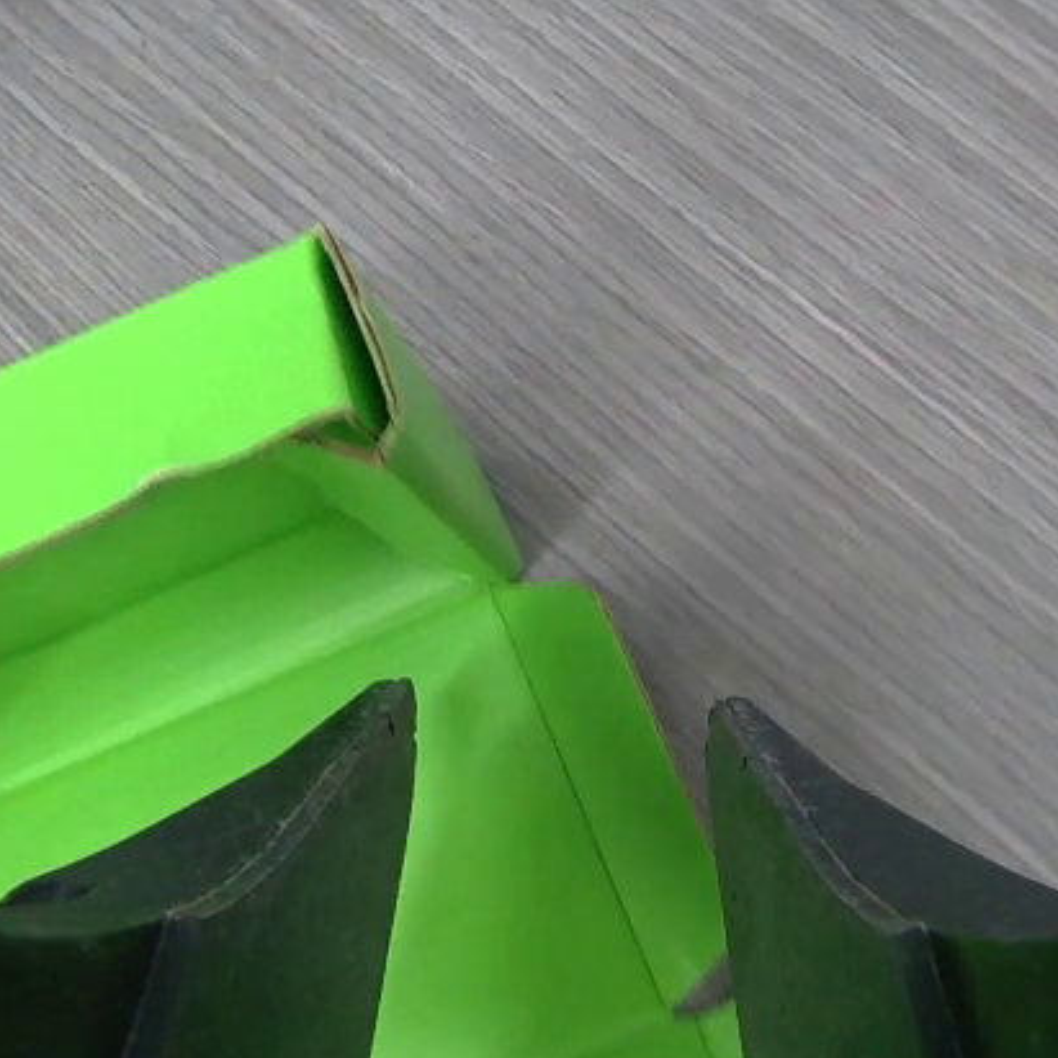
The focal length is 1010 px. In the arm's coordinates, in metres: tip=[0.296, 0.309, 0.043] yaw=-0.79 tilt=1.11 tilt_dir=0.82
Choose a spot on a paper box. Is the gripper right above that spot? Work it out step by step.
Paper box: at (52, 603)
Going straight down, the gripper lands at: (571, 729)
Offset right in the picture ≈ -0.086 m
Offset up in the picture ≈ 0.019 m
Picture right, in the arm's axes = (cos(yaw), sin(yaw)) = (cos(-0.79), sin(-0.79)) = (0.704, -0.710)
Picture up, in the arm's axes = (-sin(yaw), cos(yaw)) = (0.710, 0.704)
Move = offset right × picture right + offset up × picture up = -0.086 × (0.704, -0.710) + 0.019 × (0.710, 0.704) = (-0.047, 0.074) m
New position = tip + move = (0.296, 0.309) + (-0.047, 0.074) = (0.249, 0.383) m
Distance to move = √((-0.047)² + 0.074²) = 0.088 m
Lined up (within 0.02 m)? 0.088 ≥ 0.02, so no
